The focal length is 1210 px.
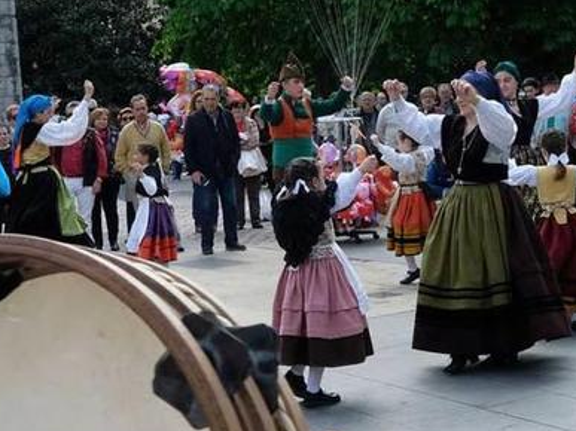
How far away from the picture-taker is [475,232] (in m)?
6.87

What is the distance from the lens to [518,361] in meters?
6.93

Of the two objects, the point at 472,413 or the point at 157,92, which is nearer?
the point at 472,413

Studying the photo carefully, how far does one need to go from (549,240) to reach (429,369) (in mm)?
1294

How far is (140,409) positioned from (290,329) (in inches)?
192

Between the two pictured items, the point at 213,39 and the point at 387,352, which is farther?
the point at 213,39

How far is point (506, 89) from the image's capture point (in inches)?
351

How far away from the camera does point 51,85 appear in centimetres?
3549

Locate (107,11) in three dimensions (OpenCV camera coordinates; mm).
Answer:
(-5258, -5993, 35558)

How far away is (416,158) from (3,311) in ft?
27.8

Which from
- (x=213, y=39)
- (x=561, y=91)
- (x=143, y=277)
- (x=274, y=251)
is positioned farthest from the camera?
(x=213, y=39)

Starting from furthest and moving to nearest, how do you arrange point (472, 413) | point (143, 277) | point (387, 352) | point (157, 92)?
point (157, 92), point (387, 352), point (472, 413), point (143, 277)

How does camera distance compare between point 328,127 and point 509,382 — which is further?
point 328,127

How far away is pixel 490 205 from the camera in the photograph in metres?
6.94

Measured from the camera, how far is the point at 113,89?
35.2 m

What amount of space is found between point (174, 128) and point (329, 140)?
6234 mm

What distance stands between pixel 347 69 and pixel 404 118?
8.51m

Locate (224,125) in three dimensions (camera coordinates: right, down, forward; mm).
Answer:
(-706, -998, 13418)

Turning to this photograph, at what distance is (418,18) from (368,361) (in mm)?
17308

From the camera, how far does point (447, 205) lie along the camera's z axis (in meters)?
7.06

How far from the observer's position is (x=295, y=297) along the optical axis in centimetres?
639

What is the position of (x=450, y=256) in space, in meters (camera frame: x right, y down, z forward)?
(0.93, 0.23, 6.85)

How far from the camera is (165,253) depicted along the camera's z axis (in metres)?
11.1
